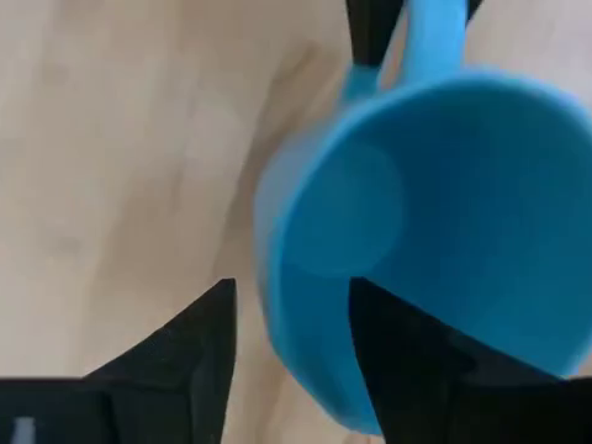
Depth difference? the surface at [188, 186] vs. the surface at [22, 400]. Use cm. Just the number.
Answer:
13.9
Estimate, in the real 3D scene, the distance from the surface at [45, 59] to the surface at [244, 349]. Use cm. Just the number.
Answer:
14.9
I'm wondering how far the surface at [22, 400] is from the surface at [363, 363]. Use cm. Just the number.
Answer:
7.7
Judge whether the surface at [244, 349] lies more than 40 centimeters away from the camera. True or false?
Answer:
False.
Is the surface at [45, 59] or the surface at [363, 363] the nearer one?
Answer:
surface at [363, 363]
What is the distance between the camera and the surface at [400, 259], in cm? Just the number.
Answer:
18.1
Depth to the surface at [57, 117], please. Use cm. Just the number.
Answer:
15.4
